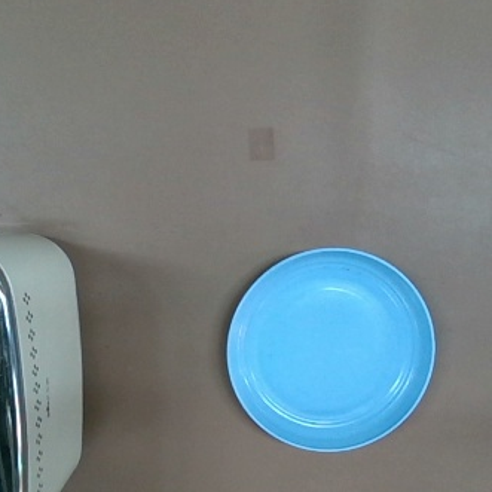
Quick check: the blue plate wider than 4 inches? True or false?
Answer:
True
